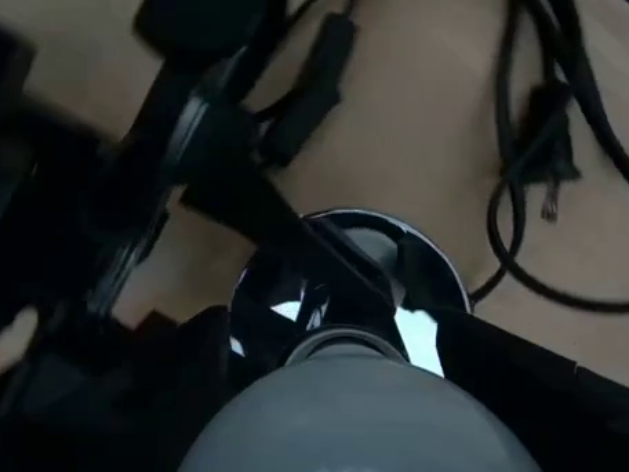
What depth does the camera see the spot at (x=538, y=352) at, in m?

Depth: 0.080 m.

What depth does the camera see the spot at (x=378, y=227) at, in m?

Depth: 0.171 m.

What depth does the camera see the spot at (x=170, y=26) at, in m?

Depth: 0.096 m.

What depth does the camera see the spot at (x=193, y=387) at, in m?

Depth: 0.077 m.

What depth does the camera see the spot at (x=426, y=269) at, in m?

Depth: 0.171 m.

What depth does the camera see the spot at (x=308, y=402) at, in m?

Depth: 0.061 m.

